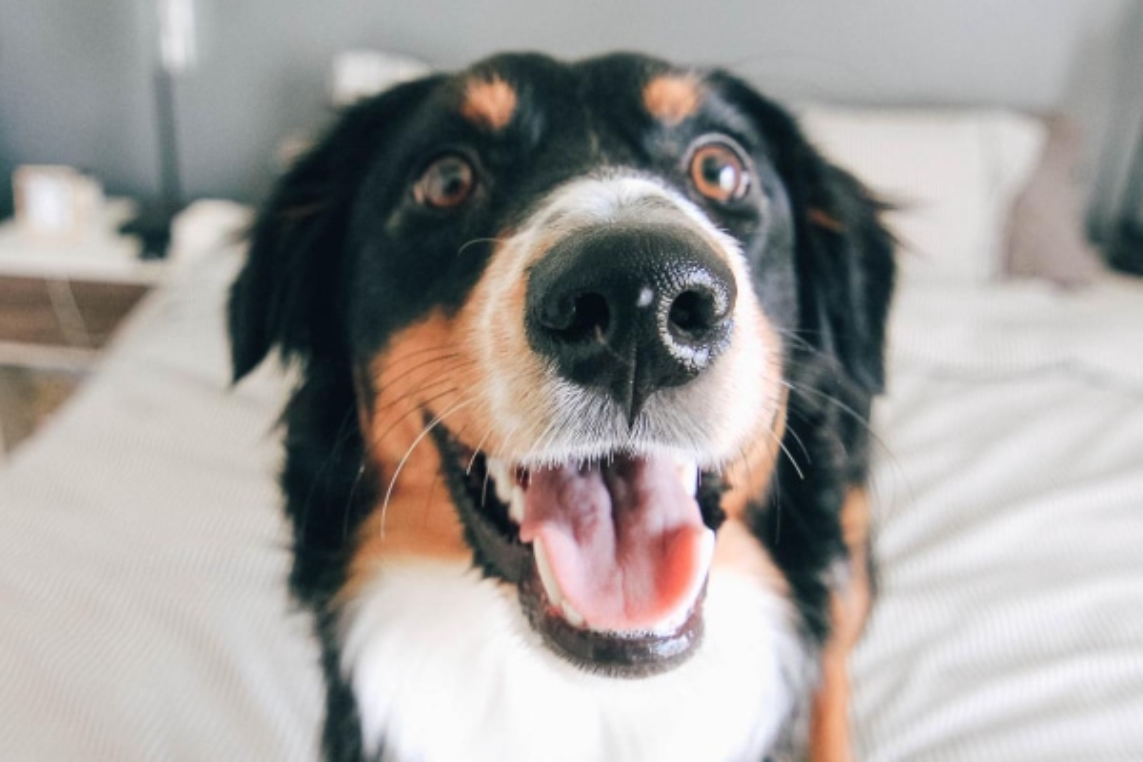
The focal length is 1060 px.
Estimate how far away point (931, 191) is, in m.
0.754
